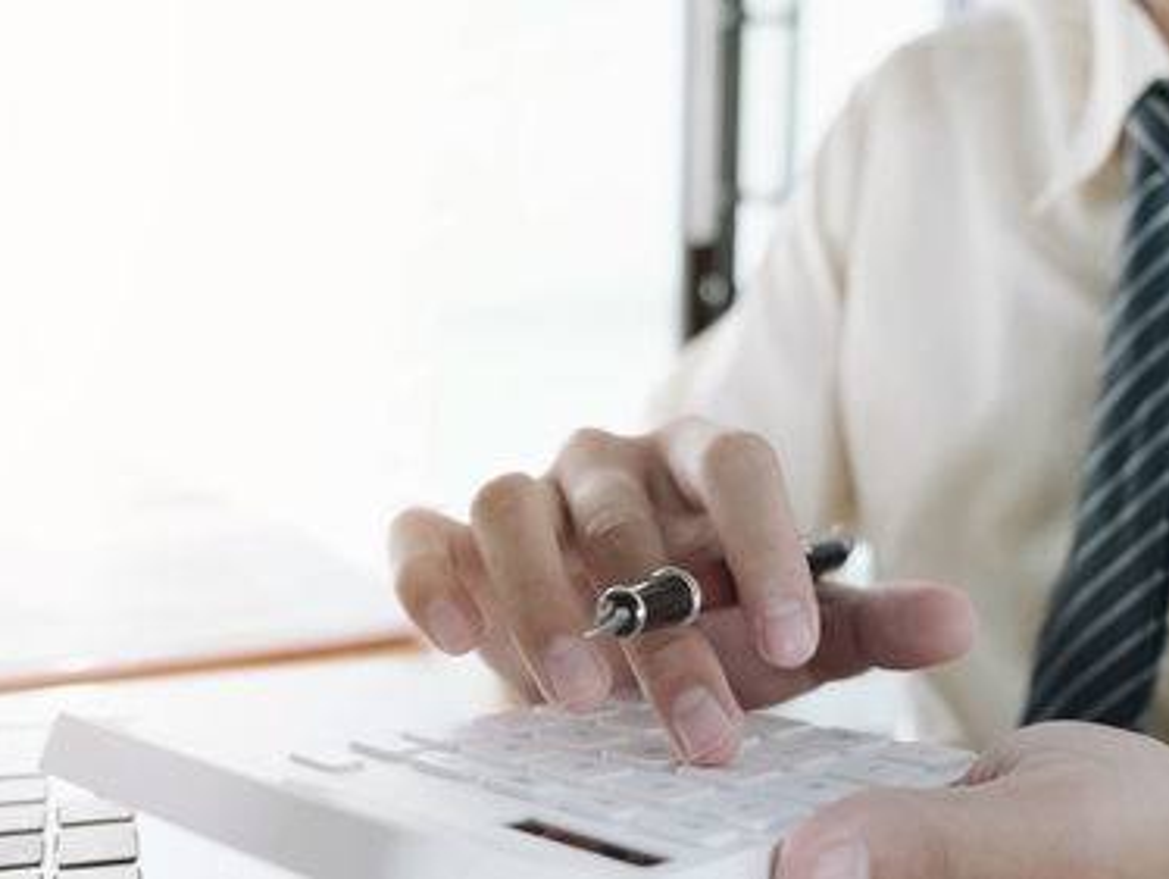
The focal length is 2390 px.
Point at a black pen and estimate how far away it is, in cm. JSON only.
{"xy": [689, 595], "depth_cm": 74.9}
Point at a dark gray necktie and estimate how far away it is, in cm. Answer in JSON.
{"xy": [1139, 420], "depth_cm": 96.3}
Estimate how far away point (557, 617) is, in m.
0.772
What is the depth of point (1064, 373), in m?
1.083
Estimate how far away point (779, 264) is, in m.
1.220
